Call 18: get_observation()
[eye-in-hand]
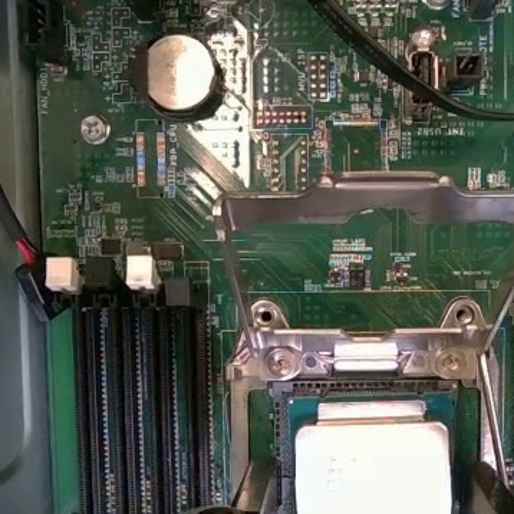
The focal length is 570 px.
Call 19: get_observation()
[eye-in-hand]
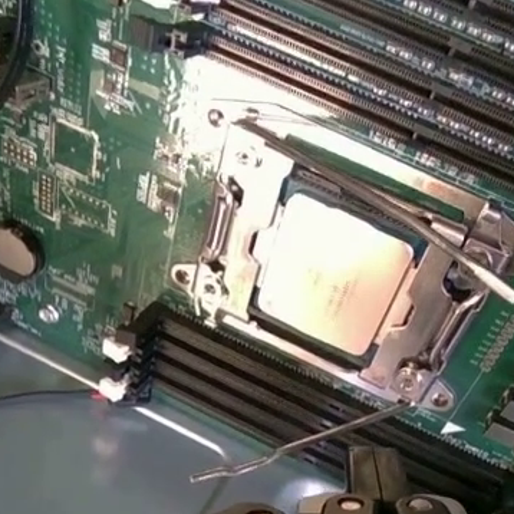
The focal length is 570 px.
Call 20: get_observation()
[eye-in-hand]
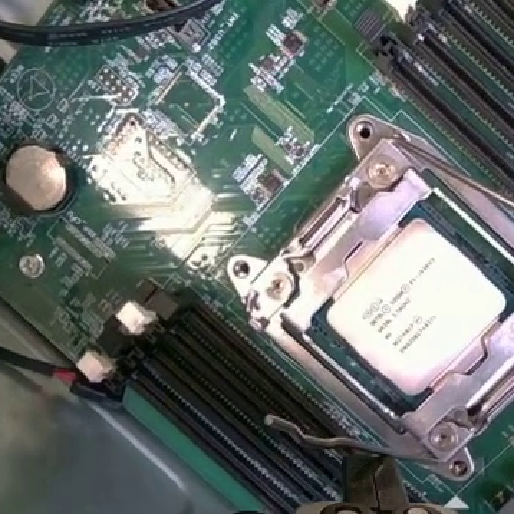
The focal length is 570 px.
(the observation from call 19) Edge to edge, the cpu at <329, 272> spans 38 mm.
